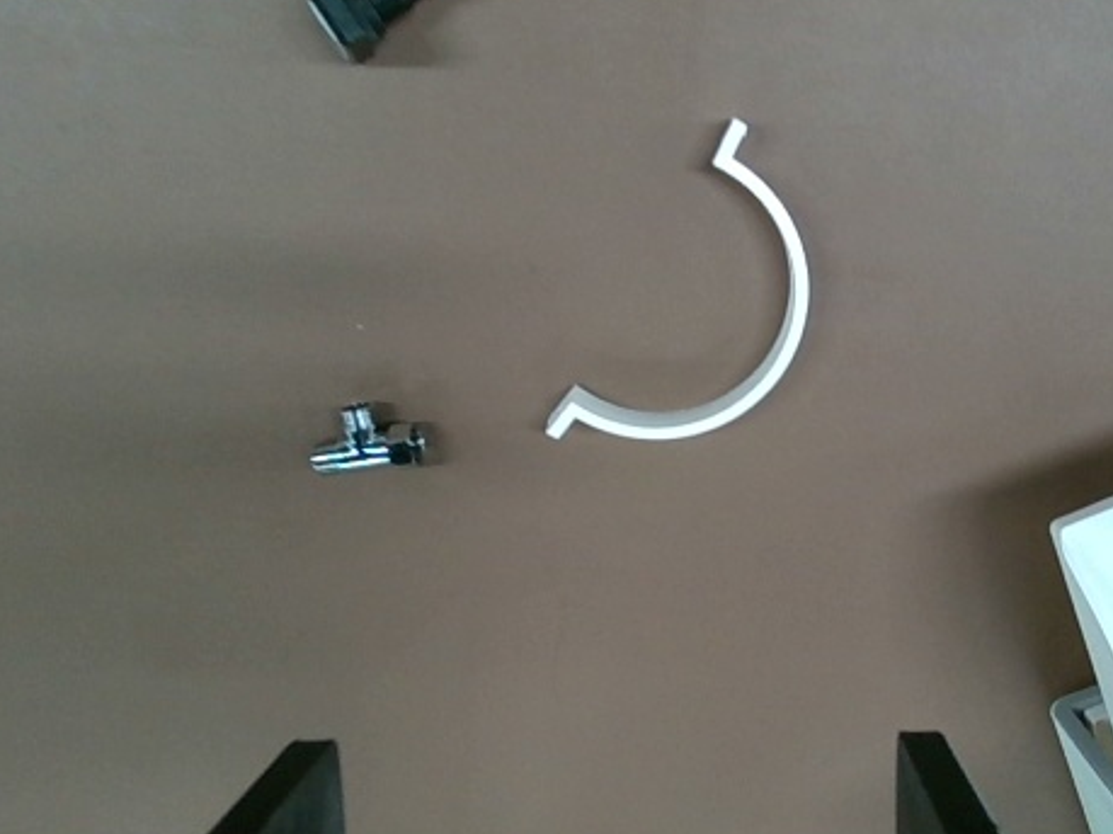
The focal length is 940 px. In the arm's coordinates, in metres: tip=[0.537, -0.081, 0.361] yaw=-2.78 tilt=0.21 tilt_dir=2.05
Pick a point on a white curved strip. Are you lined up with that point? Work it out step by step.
White curved strip: at (583, 403)
Where the gripper would land: (646, 317)
Offset right in the picture: about -0.036 m
Offset up in the picture: about -0.044 m
Picture right, in the arm's axes = (cos(yaw), sin(yaw)) = (cos(-2.78), sin(-2.78)) = (-0.935, -0.354)
Picture up, in the arm's axes = (-sin(yaw), cos(yaw)) = (0.354, -0.935)
Move = offset right * picture right + offset up * picture up = -0.036 * (-0.935, -0.354) + (-0.044) * (0.354, -0.935) = (0.018, 0.054) m
New position = tip + move = (0.537, -0.081) + (0.018, 0.054) = (0.555, -0.027) m
Distance to move = sqrt(0.018^2 + 0.054^2) = 0.057 m
Lined up (within 0.02 m)? 0.057 >= 0.02, so no
